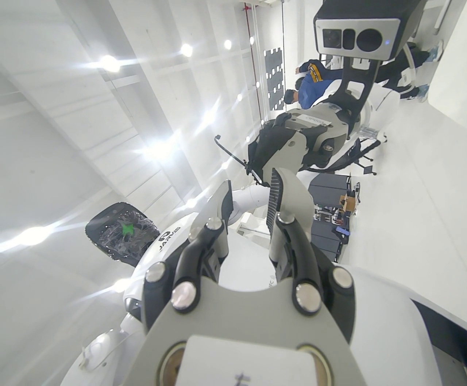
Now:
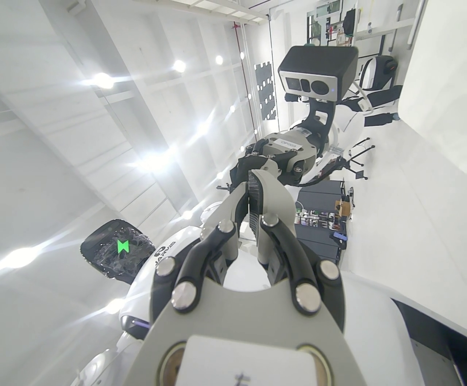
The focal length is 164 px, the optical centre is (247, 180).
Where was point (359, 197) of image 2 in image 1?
[365, 192]
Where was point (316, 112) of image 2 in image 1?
[349, 84]
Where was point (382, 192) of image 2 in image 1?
[391, 188]
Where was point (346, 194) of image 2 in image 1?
[352, 189]
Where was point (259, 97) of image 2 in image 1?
[268, 86]
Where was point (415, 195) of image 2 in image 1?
[426, 193]
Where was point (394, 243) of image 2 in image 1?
[399, 240]
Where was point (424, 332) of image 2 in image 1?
[437, 333]
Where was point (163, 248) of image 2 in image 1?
[168, 232]
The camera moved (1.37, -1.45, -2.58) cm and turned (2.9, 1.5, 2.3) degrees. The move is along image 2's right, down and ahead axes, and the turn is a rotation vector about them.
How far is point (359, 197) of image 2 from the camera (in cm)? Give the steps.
In image 1: (365, 192)
Lens distortion: small
With the camera's turn undone = (365, 192) rotated by (-2.9, -1.5, -2.3) degrees = (360, 195)
Shift in y = 195 − 197 = -2 px, too small to triangulate
Depth by eye ≈ 330.9 cm
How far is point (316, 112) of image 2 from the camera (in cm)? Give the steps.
In image 1: (349, 84)
Lens distortion: small
With the camera's turn undone = (349, 84) rotated by (-2.9, -1.5, -2.3) degrees = (337, 92)
Shift in x = 337 − 316 = 21 px
Pixels from centre = 337 − 247 = 90 px
Depth = (focal length × move right − pixels from centre × move ahead) / shift = (164 × 1.37 − 90 × (-2.58)) / 21 = (224.68 − (-232.2)) / 21 = 456.88 / 21 = 21.8 cm
